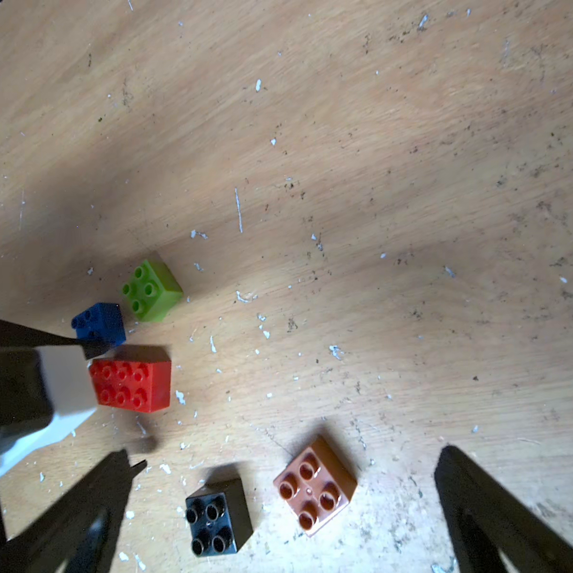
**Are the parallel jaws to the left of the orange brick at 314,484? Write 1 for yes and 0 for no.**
1

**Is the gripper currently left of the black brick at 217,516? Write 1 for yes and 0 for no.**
0

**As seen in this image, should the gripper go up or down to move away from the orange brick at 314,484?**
up

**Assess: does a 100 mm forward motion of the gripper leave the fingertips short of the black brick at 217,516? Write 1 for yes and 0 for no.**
0

